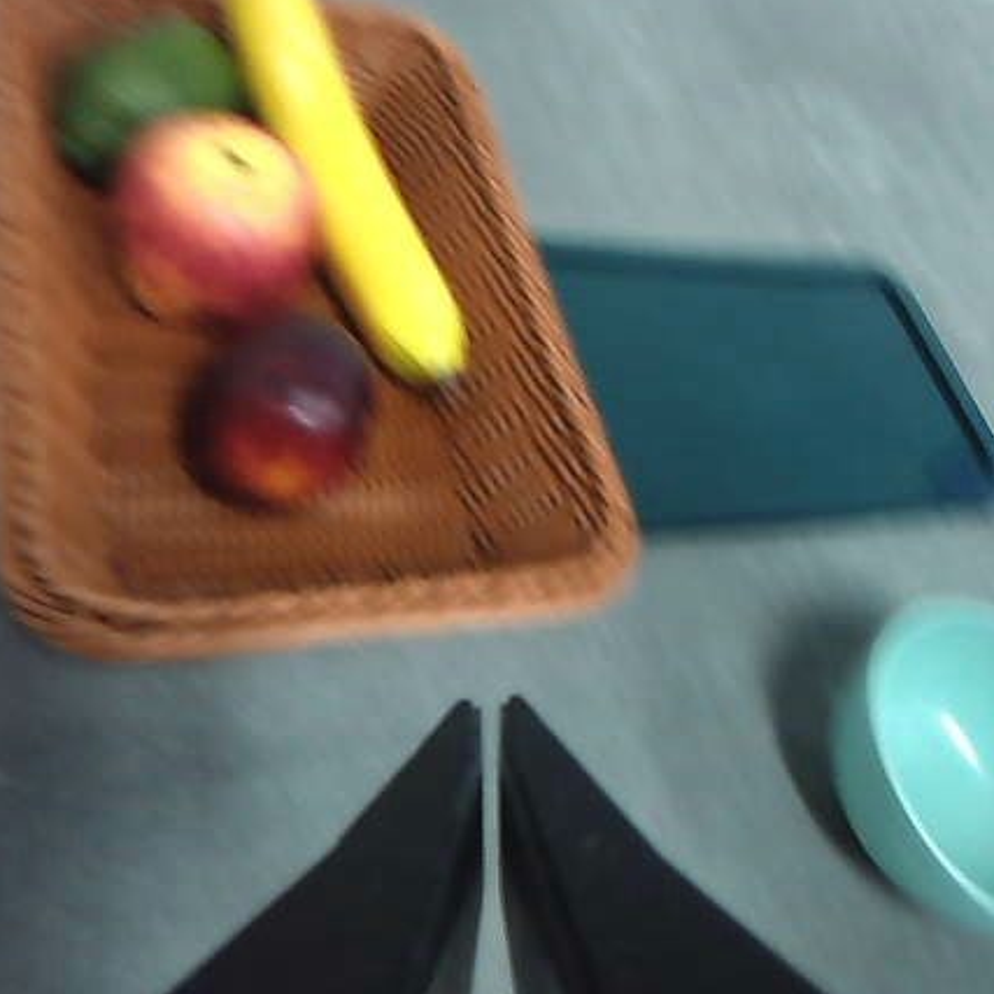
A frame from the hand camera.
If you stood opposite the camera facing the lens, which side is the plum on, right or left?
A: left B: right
B
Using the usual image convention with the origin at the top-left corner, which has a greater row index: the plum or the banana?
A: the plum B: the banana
A
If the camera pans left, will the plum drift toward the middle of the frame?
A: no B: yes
B
